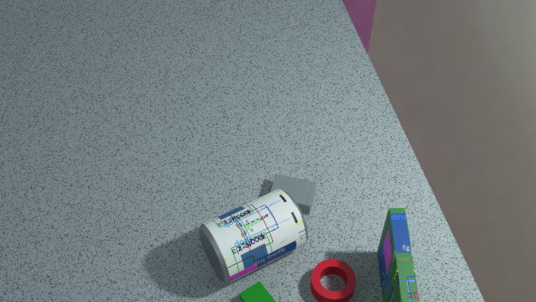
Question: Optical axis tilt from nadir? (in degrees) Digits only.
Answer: 39

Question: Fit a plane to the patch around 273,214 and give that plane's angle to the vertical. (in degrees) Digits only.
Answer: 79

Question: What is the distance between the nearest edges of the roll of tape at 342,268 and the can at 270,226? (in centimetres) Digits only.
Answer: 2.7

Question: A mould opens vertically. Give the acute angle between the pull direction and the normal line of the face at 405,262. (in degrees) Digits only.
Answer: 0

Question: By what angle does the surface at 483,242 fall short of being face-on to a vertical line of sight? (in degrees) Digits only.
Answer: 90

